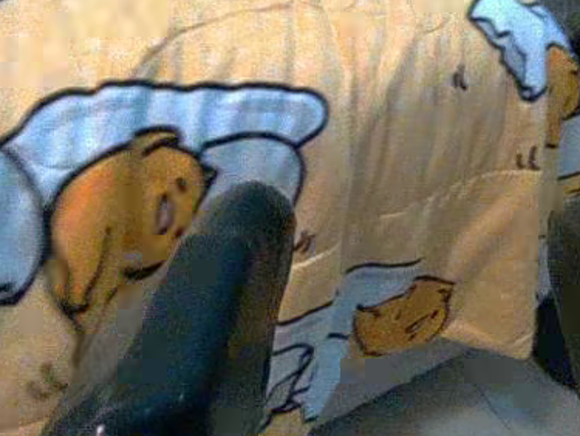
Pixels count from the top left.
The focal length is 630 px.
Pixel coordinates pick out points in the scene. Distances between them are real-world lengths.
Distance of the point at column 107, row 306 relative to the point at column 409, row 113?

approximately 282 mm

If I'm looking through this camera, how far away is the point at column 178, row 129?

approximately 448 mm

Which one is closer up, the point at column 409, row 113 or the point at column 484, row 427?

the point at column 409, row 113

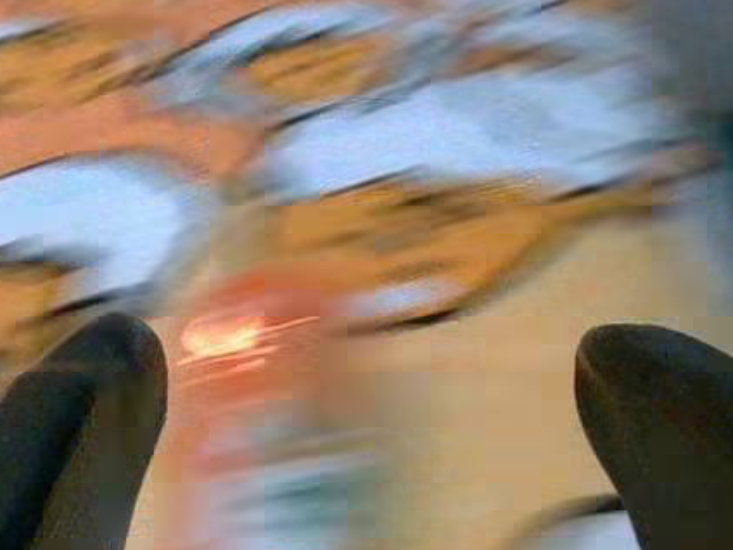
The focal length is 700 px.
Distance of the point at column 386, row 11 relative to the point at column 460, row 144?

approximately 194 mm

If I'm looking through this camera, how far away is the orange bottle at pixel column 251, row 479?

approximately 187 mm

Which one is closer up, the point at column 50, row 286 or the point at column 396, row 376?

the point at column 396, row 376

